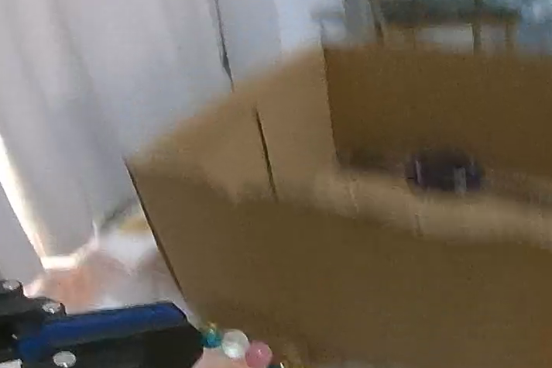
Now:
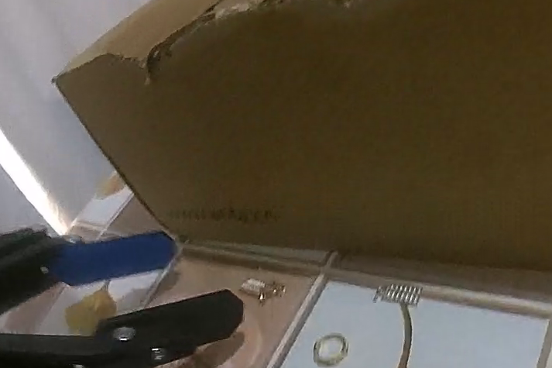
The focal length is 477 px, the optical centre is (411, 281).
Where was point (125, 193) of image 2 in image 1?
[148, 244]
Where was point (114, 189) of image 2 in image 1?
[133, 231]
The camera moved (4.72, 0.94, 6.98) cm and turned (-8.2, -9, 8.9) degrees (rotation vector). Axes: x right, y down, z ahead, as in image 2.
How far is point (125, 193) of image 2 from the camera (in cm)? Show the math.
Same point in image 1: (148, 244)
Lens distortion: too large to triangulate
Depth by eye ≈ 29.7 cm
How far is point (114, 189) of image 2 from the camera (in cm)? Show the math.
Same point in image 1: (133, 231)
Lens distortion: too large to triangulate
Depth by eye ≈ 30.8 cm
